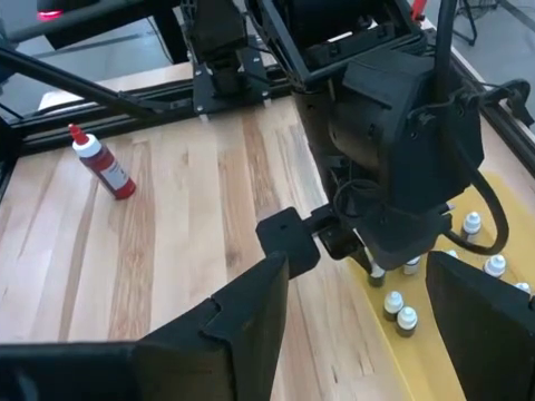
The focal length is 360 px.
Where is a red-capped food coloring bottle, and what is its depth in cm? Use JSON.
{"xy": [95, 155], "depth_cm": 44.3}
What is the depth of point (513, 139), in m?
0.493
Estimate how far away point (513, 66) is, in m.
2.024
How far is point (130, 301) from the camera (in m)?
0.408
